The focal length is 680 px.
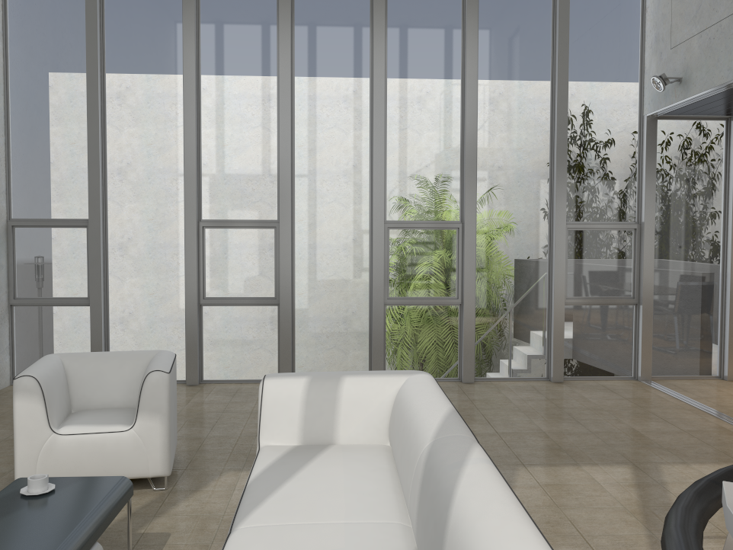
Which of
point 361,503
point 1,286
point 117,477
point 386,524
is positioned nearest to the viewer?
point 386,524

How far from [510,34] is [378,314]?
10.2 ft

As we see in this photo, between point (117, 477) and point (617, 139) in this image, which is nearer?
point (117, 477)

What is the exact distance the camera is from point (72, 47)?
6.56 m

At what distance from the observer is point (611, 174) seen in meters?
6.85

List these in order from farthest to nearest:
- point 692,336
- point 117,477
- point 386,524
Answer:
point 692,336
point 117,477
point 386,524

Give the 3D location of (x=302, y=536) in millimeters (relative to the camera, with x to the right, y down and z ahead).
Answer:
(-229, 931, 2413)

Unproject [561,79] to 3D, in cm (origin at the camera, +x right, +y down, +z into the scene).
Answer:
(194, -194, 666)

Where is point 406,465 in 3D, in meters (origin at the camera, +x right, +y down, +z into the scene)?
(0.16, 0.77, 2.72)

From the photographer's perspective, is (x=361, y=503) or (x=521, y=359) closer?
(x=361, y=503)

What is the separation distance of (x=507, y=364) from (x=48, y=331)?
181 inches

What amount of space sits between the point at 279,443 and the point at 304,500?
81 centimetres

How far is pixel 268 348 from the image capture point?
6.79 m

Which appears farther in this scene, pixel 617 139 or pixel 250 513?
pixel 617 139

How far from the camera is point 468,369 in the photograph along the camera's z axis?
677 centimetres

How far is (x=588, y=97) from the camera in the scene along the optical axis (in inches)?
268

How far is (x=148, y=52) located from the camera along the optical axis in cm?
659

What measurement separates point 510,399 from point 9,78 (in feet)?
18.5

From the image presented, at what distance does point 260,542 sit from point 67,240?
5.15 metres

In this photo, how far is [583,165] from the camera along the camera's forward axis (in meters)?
6.83

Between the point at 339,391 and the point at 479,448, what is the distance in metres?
1.30

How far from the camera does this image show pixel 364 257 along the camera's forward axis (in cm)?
679

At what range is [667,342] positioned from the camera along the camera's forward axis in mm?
6968
